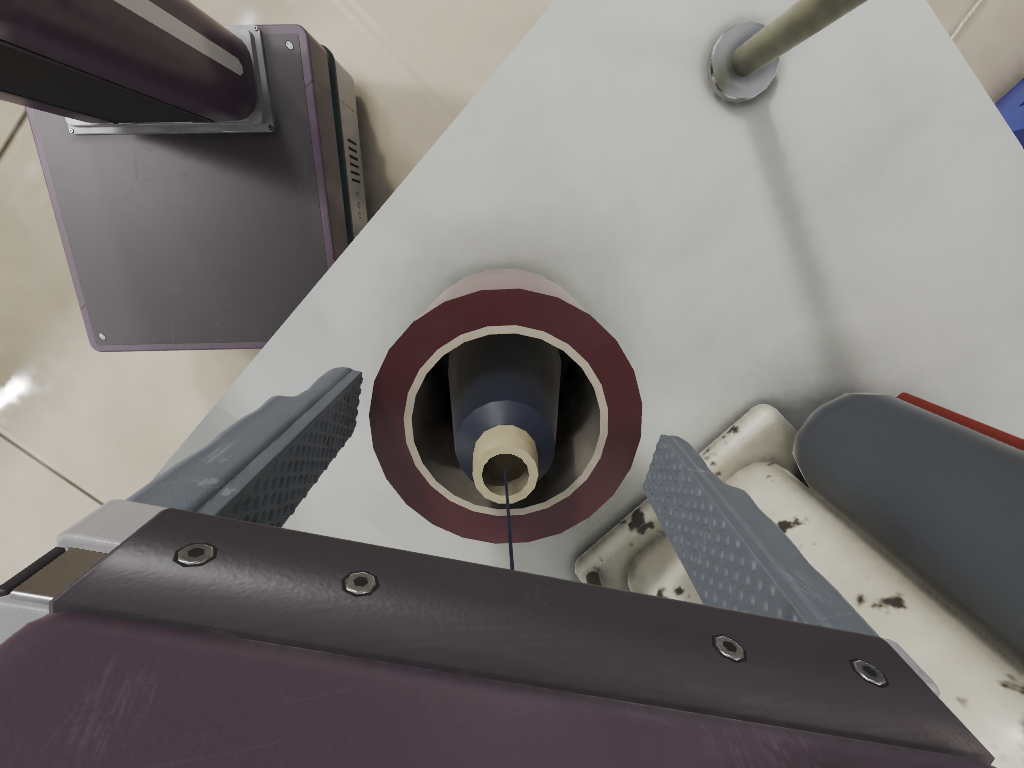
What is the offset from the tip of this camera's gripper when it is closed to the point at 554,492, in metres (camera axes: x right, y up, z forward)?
(0.019, -0.026, 0.016)

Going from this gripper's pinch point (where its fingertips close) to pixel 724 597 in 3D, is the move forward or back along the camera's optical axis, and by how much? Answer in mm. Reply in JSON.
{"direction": "back", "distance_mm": 61}

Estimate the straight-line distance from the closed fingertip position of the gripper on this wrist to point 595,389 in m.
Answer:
0.036

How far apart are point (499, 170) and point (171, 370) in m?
1.040

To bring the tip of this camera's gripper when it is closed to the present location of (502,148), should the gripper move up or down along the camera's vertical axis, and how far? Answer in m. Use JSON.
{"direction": "up", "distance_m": 0.139}

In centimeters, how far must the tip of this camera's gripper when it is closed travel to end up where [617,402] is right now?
4.3

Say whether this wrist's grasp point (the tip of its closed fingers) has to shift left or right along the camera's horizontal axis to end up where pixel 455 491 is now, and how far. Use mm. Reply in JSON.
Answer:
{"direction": "left", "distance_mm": 21}

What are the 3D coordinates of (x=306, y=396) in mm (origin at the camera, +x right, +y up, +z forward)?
(-59, -4, 143)

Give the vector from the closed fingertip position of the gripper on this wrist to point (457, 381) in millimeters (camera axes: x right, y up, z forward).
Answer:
(-22, 19, 26)

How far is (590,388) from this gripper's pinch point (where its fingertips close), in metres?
0.041

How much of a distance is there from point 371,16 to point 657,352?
0.890 metres

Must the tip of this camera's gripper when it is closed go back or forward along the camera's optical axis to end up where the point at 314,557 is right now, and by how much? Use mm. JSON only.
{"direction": "back", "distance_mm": 118}

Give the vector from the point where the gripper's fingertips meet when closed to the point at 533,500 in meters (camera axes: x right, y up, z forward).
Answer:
(0.010, -0.029, 0.018)

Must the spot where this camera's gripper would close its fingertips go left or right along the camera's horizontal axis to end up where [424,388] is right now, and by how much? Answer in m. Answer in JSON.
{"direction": "left", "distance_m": 0.036}

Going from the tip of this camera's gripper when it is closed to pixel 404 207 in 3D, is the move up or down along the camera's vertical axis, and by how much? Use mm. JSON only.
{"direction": "up", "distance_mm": 112}

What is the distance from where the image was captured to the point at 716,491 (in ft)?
0.474

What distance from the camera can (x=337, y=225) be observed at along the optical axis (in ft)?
2.457

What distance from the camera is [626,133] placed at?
10.03 inches

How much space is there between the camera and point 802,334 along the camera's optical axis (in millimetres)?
287

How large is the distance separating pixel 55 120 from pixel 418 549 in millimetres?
805
